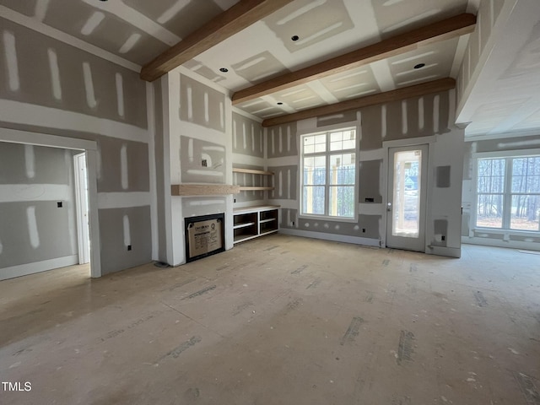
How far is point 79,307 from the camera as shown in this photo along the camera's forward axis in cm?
248

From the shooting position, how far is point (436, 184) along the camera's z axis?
435 centimetres

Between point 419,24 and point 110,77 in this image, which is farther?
point 110,77

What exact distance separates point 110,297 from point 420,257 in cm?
506

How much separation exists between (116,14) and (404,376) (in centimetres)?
454

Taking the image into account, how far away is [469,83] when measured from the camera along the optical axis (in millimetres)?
2764

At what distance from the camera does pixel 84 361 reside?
5.56 feet

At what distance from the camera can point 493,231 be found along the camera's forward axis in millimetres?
5227

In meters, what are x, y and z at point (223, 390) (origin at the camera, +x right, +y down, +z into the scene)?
(-0.31, 1.23, 1.45)

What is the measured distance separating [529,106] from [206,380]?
534 centimetres

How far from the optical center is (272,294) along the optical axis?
9.03 feet

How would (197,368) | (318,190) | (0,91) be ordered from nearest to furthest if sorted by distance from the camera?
(197,368), (0,91), (318,190)

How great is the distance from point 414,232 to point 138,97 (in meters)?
5.90

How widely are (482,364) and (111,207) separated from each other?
4615 mm

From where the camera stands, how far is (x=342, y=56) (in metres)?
3.38

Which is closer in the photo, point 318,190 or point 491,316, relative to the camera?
point 491,316

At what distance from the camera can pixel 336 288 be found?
2908 millimetres

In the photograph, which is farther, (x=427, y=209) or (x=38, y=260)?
(x=427, y=209)

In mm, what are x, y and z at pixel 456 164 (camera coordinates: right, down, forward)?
(3553, -730, 4191)

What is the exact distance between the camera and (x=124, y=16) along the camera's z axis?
2633 millimetres

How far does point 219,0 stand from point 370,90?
3.44 metres

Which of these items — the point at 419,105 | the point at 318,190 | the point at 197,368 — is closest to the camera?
the point at 197,368

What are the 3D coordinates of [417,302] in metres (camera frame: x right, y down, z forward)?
(1.71, 1.16, 2.56)
